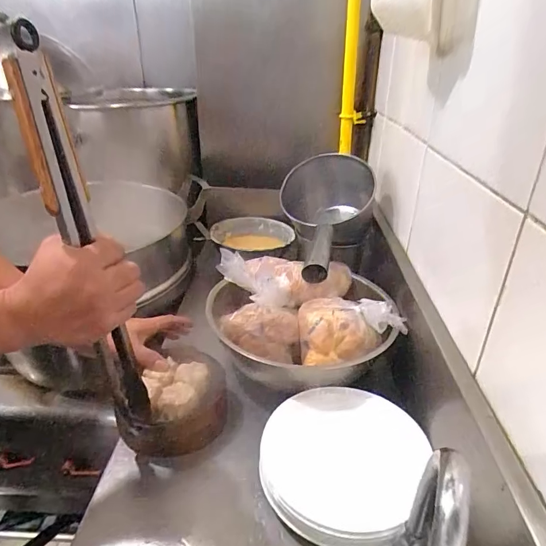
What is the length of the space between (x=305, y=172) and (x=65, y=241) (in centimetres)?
59.1

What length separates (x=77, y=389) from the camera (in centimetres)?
78.2

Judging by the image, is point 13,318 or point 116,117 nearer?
point 13,318

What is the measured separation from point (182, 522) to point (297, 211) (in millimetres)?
683

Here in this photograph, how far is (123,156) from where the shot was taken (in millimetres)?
915

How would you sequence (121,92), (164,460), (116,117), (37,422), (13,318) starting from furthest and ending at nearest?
(121,92), (116,117), (37,422), (164,460), (13,318)

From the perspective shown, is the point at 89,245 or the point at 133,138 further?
the point at 133,138

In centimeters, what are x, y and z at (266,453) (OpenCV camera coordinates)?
(-0.7, 21.3, 48.9)

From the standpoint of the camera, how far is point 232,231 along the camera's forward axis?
0.99 meters

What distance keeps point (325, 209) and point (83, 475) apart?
745 mm

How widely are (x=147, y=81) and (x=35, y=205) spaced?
46.4 cm

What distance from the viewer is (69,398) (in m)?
0.79

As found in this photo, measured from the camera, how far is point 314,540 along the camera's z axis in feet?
1.34

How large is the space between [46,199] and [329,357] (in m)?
0.39

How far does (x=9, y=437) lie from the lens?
31.68 inches

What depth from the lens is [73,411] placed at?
776 millimetres

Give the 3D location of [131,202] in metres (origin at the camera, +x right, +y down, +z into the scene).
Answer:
(-0.335, -0.168, 0.984)

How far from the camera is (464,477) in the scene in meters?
0.22

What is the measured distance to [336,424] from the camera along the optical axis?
0.52 meters

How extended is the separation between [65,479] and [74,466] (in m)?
0.08

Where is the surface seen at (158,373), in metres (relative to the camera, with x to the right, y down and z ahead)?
(-0.152, 0.133, 0.549)

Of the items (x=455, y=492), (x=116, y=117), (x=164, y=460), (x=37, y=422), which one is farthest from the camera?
(x=116, y=117)
